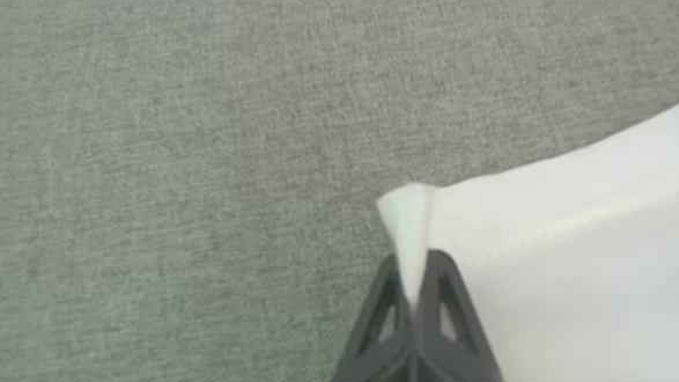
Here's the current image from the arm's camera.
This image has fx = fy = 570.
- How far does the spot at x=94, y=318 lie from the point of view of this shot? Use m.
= 0.10
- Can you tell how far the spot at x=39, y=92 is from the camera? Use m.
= 0.13
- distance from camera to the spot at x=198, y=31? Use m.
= 0.14
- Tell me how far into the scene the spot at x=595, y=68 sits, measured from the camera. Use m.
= 0.12
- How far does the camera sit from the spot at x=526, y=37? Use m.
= 0.13
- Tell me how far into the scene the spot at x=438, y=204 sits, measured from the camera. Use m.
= 0.11
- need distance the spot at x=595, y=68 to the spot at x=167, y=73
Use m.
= 0.09
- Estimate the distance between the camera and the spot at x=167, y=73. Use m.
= 0.13
